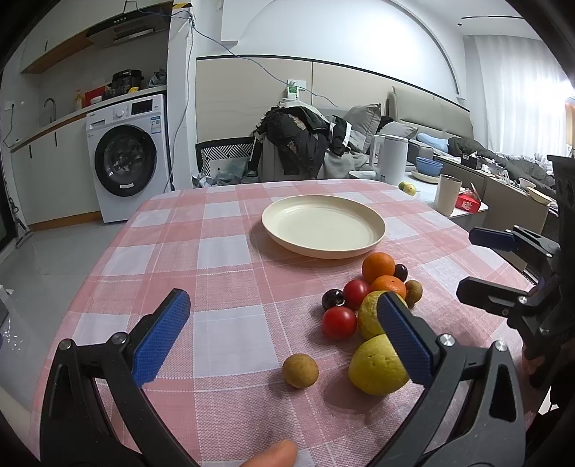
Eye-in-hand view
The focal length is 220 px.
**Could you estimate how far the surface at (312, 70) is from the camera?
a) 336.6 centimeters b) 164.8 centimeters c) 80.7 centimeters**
b

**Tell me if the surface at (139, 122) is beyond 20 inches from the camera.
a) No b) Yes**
b

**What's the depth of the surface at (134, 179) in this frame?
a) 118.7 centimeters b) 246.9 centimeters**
a

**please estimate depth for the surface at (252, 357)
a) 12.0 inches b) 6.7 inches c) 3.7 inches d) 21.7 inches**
b

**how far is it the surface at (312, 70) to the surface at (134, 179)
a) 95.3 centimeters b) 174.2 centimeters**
b

